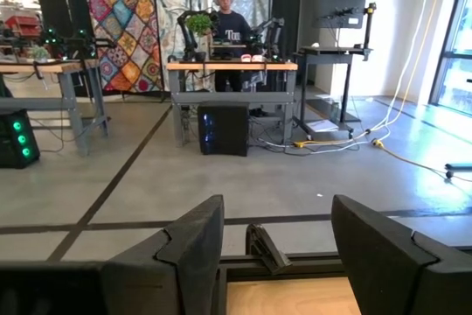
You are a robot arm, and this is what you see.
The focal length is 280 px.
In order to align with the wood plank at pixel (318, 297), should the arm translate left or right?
Pretty sure it's right.
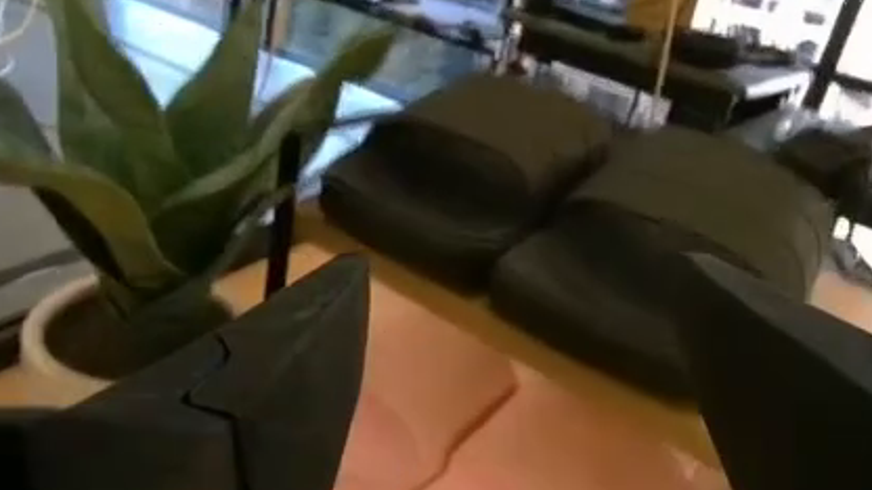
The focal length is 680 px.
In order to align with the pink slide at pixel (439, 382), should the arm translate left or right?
Pretty sure it's left.
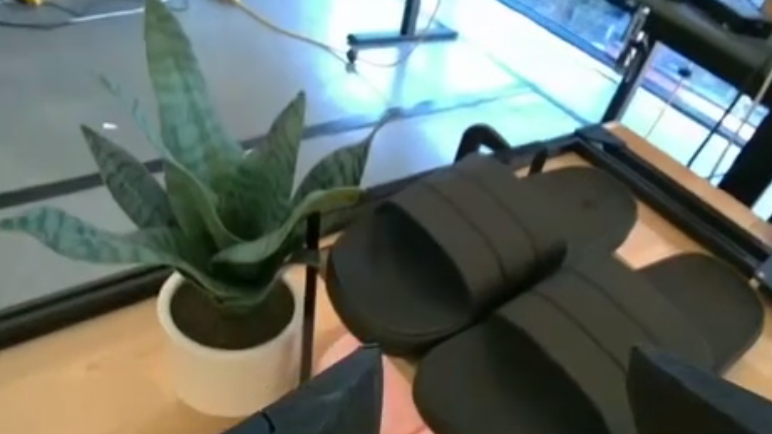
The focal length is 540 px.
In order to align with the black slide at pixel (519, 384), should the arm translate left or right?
Pretty sure it's right.
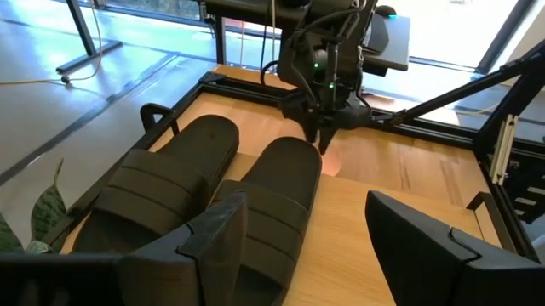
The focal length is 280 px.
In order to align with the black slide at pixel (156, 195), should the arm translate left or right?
Pretty sure it's left.
